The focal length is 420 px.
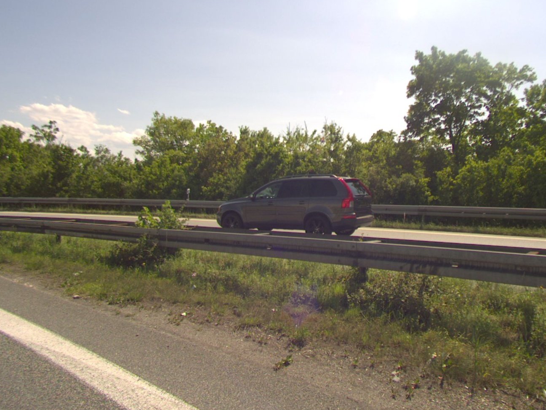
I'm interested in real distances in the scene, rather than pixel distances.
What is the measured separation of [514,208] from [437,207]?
2.72 m

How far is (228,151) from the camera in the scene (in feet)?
80.5

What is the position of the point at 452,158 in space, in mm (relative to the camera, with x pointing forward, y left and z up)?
(17587, -7749, 1952)

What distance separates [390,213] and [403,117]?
46.9 ft

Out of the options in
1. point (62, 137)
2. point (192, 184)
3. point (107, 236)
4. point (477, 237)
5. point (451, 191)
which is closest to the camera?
point (107, 236)

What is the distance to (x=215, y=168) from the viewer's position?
2508 centimetres

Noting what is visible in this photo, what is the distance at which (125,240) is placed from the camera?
8.30 meters

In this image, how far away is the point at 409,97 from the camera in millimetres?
23260

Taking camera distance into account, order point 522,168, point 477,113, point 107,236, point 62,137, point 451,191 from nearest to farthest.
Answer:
point 107,236 → point 522,168 → point 451,191 → point 477,113 → point 62,137

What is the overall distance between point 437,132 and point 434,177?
5.87 metres

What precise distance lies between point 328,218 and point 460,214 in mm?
5506

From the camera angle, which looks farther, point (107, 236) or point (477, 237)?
point (477, 237)

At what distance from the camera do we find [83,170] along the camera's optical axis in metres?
27.9

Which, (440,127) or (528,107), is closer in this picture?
(528,107)

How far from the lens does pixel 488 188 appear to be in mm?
15865

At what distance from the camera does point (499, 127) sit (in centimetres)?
2023

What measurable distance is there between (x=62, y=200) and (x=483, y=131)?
76.7 feet

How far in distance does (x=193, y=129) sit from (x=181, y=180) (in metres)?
12.5

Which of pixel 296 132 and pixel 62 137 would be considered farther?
pixel 62 137

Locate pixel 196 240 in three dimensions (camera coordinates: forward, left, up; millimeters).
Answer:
(7148, 1266, -575)

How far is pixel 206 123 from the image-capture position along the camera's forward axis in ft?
111

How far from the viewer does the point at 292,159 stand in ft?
70.5

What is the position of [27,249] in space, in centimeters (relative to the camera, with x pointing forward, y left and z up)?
(990, 552, -97)
